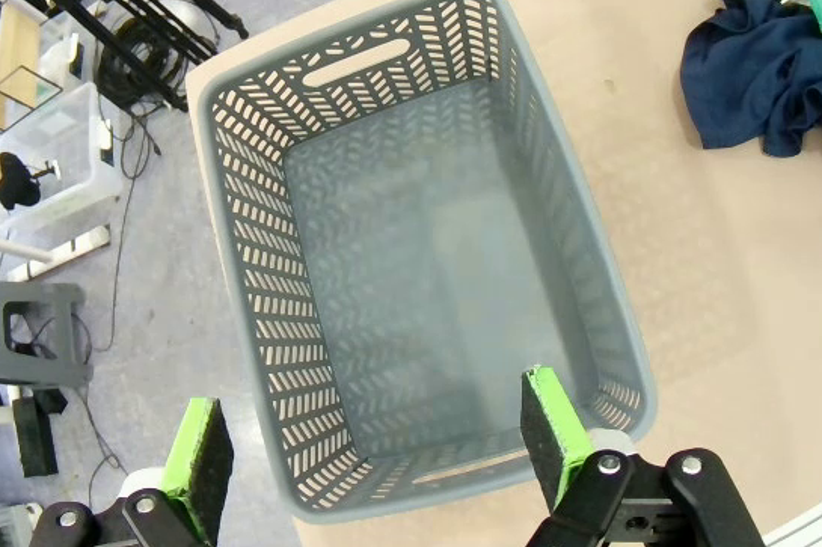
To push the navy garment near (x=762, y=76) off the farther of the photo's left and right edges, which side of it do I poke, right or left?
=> right
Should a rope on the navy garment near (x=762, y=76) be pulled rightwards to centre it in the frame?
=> no
